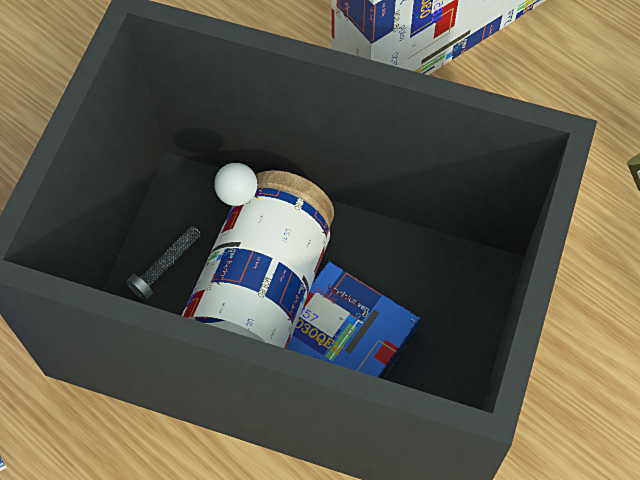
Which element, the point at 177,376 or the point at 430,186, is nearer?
the point at 177,376

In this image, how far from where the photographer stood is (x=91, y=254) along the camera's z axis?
2.380ft

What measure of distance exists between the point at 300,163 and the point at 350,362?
145 millimetres

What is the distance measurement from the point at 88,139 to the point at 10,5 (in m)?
0.27

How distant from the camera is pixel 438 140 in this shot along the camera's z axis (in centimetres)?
67.7

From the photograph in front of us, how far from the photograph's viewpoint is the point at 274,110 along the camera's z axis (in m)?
0.71

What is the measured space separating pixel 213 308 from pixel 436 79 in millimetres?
191

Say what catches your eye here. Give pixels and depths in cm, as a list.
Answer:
- ball (235, 184): 69.5 cm
- jar (265, 260): 68.3 cm

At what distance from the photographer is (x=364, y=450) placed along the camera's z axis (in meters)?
0.65

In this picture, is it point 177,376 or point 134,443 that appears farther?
point 134,443

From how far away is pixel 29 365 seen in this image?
0.75 m

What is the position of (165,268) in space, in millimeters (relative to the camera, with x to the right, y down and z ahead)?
(-108, 20, 763)

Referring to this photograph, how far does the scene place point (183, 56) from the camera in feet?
2.26

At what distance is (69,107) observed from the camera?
0.64 metres

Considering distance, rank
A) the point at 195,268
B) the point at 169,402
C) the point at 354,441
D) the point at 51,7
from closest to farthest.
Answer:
the point at 354,441
the point at 169,402
the point at 195,268
the point at 51,7

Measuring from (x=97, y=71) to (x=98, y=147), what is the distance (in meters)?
0.06

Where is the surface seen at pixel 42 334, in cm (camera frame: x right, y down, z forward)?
(-16.5, 5.6, 65.2)

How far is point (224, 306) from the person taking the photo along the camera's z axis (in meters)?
0.66
